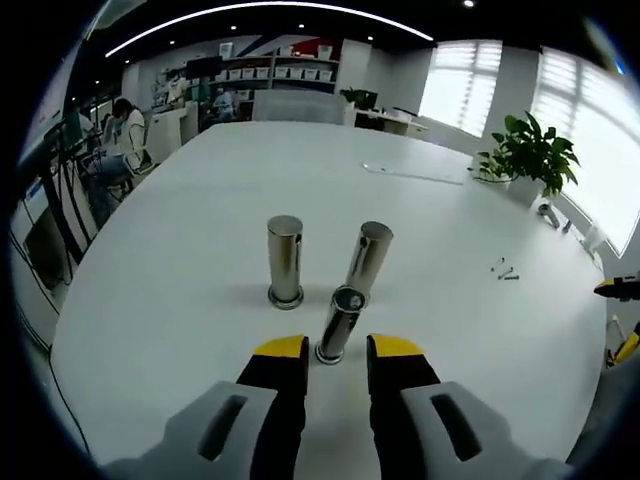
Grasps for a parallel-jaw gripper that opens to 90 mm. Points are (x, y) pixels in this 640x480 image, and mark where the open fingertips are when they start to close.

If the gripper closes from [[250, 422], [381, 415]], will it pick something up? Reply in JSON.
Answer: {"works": false, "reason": "misses"}

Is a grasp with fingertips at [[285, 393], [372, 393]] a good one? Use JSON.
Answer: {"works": false, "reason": "misses"}

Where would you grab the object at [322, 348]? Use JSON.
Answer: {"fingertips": [[294, 329], [376, 334]]}

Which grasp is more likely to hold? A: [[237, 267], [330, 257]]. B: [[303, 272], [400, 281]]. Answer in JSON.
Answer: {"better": "A", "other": "finger_hits_object"}

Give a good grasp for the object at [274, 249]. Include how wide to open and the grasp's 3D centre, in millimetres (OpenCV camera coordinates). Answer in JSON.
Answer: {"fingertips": [[238, 257], [334, 268]], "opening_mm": 64, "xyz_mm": [-31, 12, 132]}

